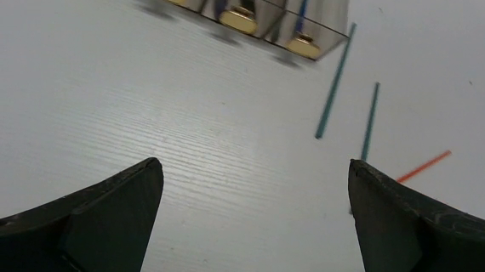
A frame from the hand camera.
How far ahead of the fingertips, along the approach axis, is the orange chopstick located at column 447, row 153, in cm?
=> 20.6 centimetres
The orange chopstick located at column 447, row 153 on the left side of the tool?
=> No
